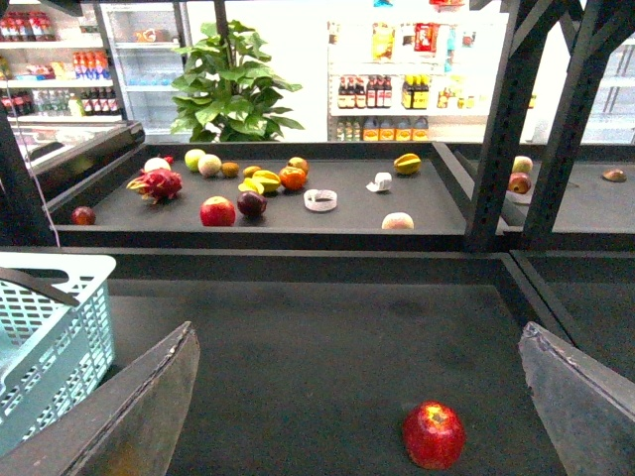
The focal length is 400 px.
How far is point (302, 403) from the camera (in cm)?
60.0
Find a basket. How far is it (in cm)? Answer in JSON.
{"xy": [56, 344], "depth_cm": 48.2}
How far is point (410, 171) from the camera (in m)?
1.404
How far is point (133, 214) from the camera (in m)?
1.151
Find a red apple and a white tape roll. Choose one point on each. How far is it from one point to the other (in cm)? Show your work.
Red apple: pixel (433, 428), depth ~ 48.7 cm
White tape roll: pixel (318, 200), depth ~ 119.3 cm
Difference in the image plane ~ 38.4 cm
Depth difference = 119.3 - 48.7 = 70.6 cm
Straight-line distance = sqrt(difference in the image plane**2 + depth difference**2) = sqrt(38.4**2 + 70.6**2) = 80.4 cm
